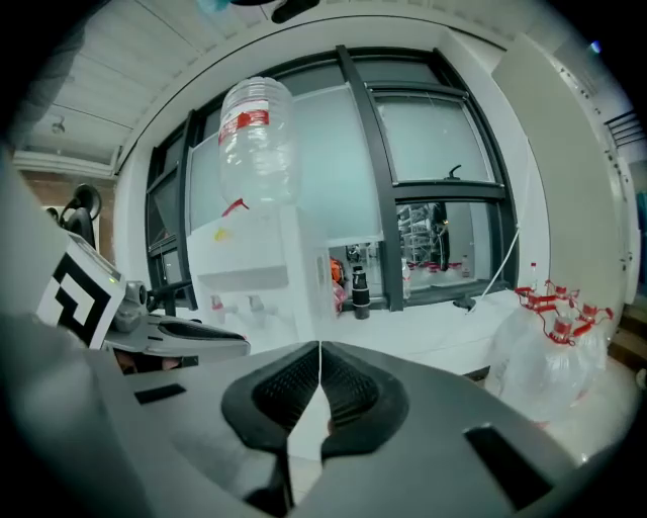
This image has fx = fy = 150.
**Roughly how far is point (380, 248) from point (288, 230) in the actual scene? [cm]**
74.7

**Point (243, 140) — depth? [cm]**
26.3

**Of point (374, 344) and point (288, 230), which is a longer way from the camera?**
point (374, 344)

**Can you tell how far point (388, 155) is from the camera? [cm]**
70.8

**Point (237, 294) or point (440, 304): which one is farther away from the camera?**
point (440, 304)

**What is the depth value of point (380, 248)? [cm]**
86.5

